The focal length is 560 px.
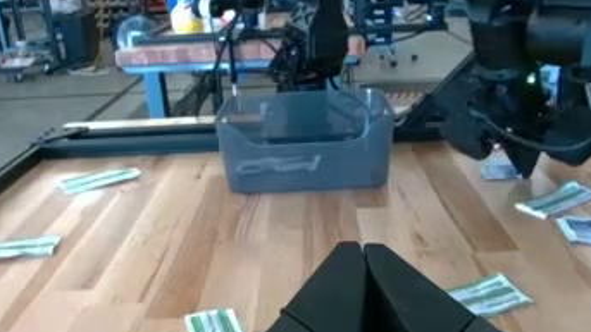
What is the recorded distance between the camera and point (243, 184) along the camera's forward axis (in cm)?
63.2

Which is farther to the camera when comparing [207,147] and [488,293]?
[207,147]

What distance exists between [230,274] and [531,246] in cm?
26.3

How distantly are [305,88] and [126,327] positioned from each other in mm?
419

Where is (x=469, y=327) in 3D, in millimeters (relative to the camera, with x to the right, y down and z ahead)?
(22, 21, 70)

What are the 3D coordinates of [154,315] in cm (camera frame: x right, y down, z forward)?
(-10.6, 11.3, 42.2)

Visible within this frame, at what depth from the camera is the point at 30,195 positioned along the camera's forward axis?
66.6 cm

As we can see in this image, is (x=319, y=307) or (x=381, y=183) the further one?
(x=381, y=183)

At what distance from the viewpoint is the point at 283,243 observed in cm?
51.5

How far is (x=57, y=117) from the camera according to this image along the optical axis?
3920 millimetres

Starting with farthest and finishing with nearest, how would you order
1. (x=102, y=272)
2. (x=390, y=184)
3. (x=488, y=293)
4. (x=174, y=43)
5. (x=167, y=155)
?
(x=174, y=43)
(x=167, y=155)
(x=390, y=184)
(x=102, y=272)
(x=488, y=293)

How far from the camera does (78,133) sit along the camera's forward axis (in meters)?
0.83

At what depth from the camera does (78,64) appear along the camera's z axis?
4.88 metres

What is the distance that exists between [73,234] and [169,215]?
3.74 inches

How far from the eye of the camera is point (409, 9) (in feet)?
12.05

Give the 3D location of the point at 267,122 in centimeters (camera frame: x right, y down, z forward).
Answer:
(-3.6, -5.7, 74.6)

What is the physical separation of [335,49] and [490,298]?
0.40m

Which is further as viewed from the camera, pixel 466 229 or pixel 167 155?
pixel 167 155

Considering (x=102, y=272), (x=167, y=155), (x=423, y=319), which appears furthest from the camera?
(x=167, y=155)

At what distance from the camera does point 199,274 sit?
1.550 ft

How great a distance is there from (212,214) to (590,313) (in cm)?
36.3

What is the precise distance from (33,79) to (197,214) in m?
4.82

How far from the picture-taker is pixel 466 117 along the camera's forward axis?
531 mm
